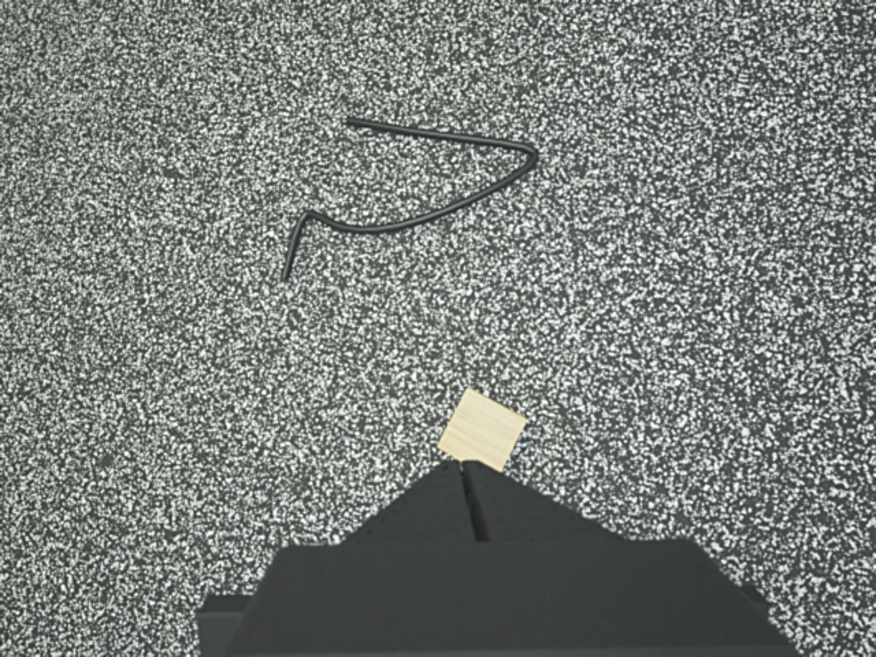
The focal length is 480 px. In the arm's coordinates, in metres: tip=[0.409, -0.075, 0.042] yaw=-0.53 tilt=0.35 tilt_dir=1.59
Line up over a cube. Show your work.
Cube: pixel (482, 430)
Going straight down, the gripper lands at: (484, 452)
Error right in the picture ≈ 0.000 m
Error up in the picture ≈ 0.012 m
Picture right, in the arm's axes = (cos(yaw), sin(yaw)) = (cos(-0.53), sin(-0.53)) = (0.863, -0.506)
Picture up, in the arm's axes = (-sin(yaw), cos(yaw)) = (0.506, 0.863)
Move = error right × picture right + error up × picture up = 0.000 × (0.863, -0.506) + 0.012 × (0.506, 0.863) = (0.006, 0.010) m
New position = tip + move = (0.409, -0.075) + (0.006, 0.010) = (0.415, -0.065) m
Length of the move = √(0.006² + 0.010²) = 0.012 m
Lined up before moving (within 0.02 m)? 0.012 < 0.02, so yes
